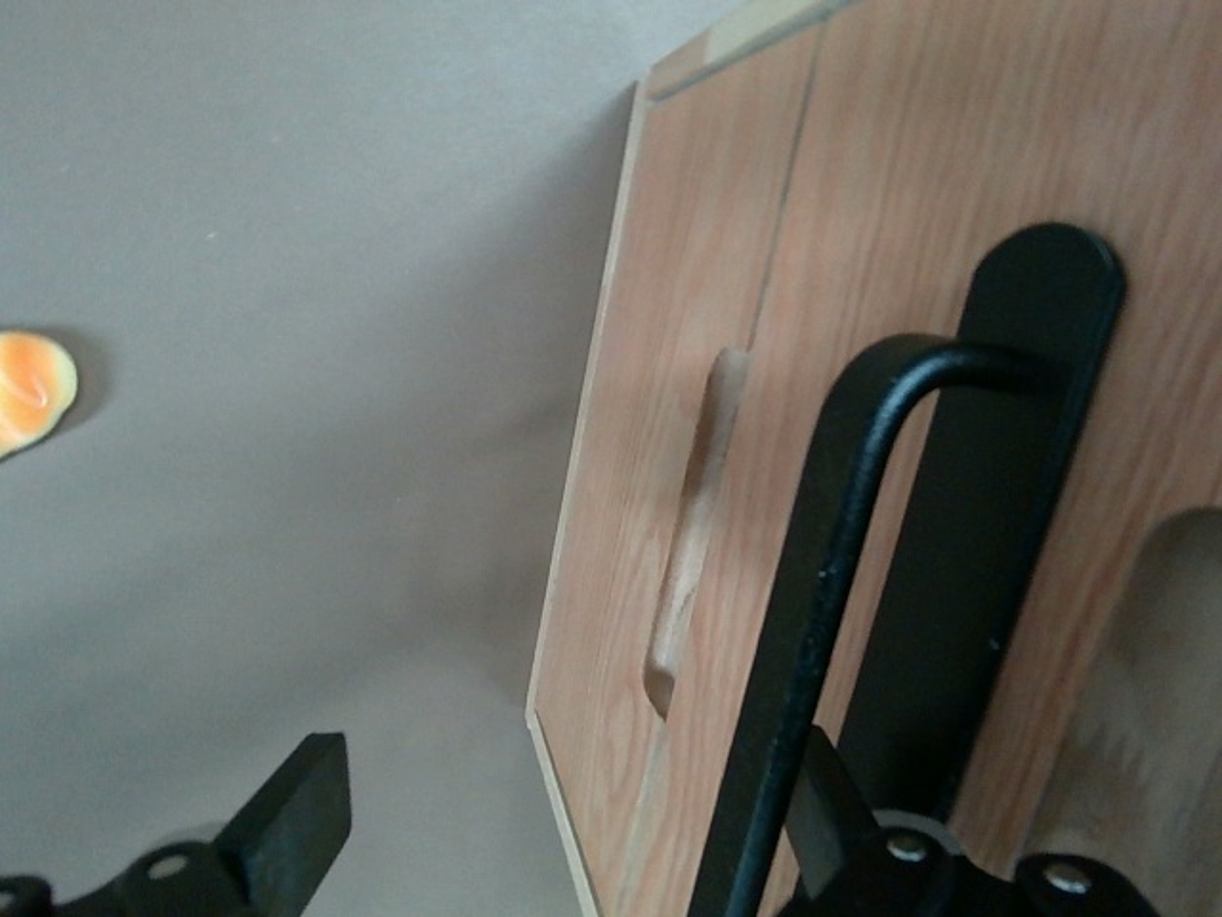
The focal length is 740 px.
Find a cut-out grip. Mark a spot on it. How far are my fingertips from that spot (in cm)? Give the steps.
Where the fingertips would meet: pixel (561, 707), depth ≈ 16.3 cm
Cut-out grip: pixel (699, 533), depth ≈ 23.4 cm
Ahead = object depth - fingertip depth = 23.4 - 16.3 = 7.1 cm
Right of the fingertips ≈ 3.8 cm
Down from the fingertips ≈ -3.2 cm
Distance = sqrt(ahead^2 + right^2 + down^2) = sqrt(7.1^2 + 3.8^2 + (-3.2)^2) = 8.7 cm
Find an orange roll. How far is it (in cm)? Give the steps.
Location: (29, 394)
Opposite edges: (39, 335), (39, 440)
Apparent size = 440 - 335 = 105 px
Physical size ≈ 4.1 cm
Distance from the camera = focal length * physical size / apparent size = 740 * 4.1 / 105 = 28.9 cm
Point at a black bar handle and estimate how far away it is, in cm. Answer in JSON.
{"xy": [820, 554], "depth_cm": 11.7}
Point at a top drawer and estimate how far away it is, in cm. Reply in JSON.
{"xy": [898, 174], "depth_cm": 15.9}
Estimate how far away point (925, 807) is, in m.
0.131
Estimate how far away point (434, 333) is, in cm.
34.2
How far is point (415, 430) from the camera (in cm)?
35.1
